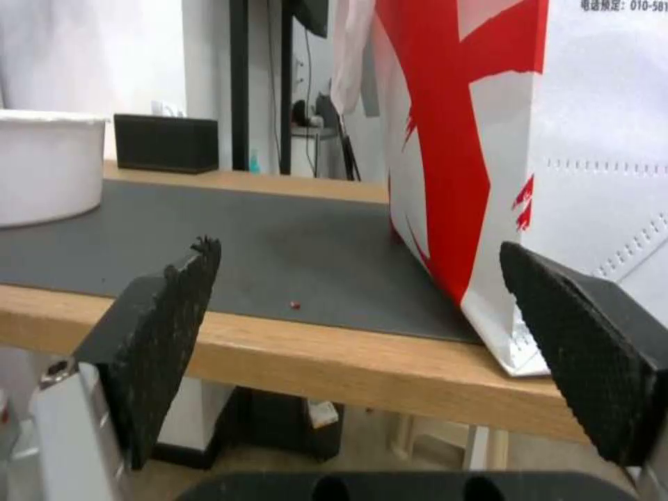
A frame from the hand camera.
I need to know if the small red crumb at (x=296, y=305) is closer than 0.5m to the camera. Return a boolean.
True
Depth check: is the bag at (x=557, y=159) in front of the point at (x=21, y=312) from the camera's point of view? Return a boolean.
True
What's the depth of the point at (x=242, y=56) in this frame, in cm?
99.4cm.
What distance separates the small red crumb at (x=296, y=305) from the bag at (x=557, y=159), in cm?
20.2cm.
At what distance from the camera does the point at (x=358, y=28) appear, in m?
0.264m.
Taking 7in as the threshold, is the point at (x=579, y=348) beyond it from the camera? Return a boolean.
False
